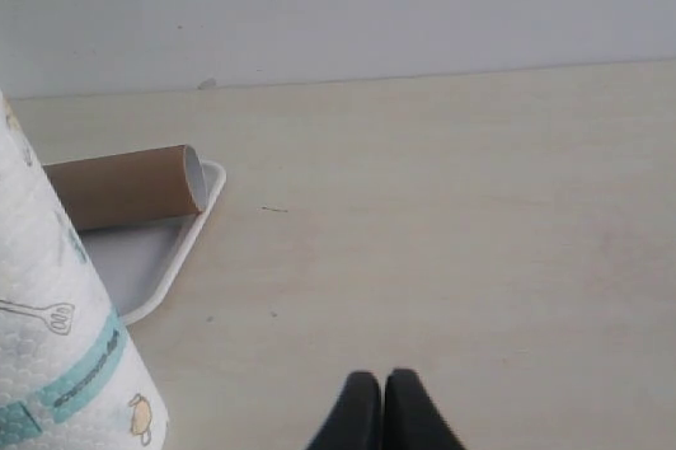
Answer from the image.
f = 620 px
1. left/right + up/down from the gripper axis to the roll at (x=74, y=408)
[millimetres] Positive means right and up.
[-124, -77]
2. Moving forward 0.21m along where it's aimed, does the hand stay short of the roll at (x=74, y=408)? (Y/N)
N.
